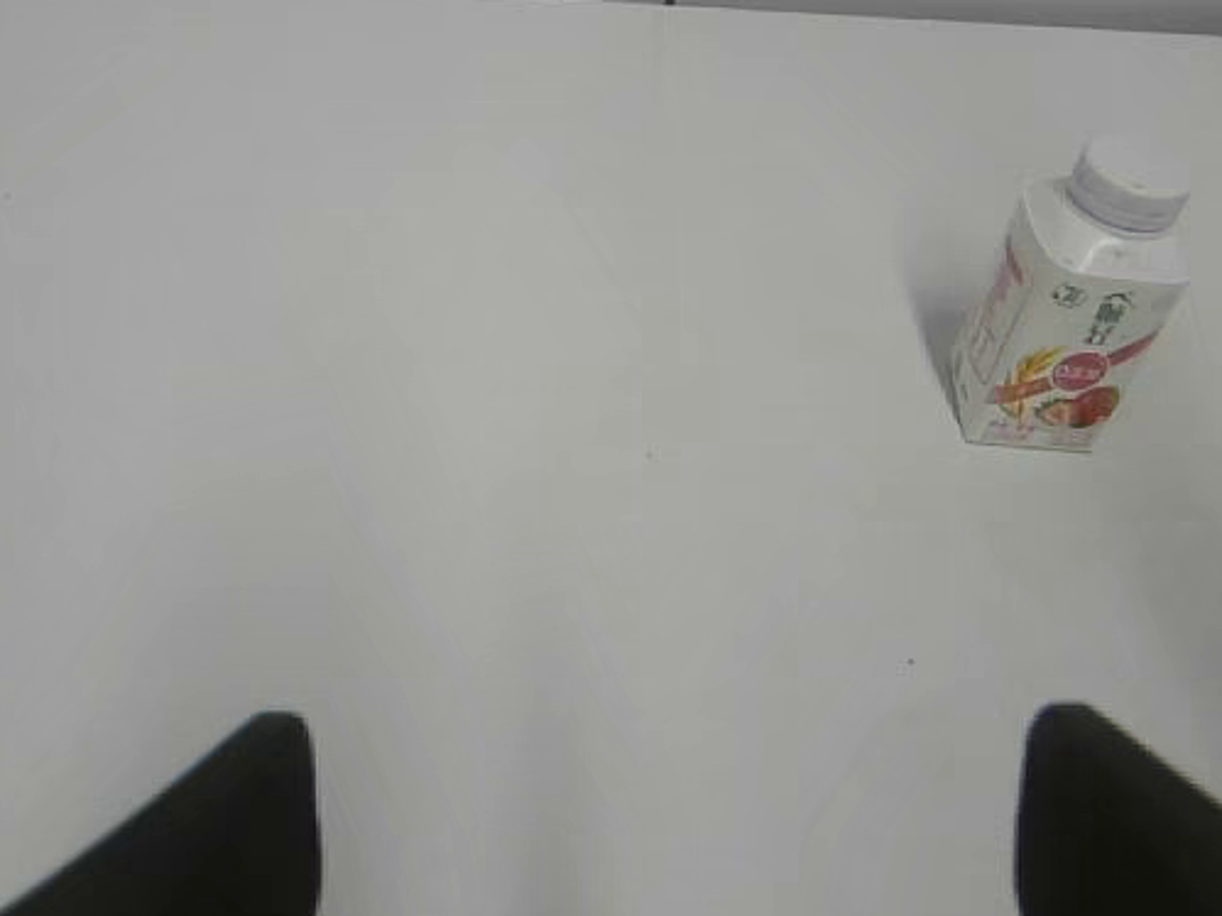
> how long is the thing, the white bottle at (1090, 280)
Looks like 12.5 centimeters.
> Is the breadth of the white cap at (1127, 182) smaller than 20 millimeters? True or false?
False
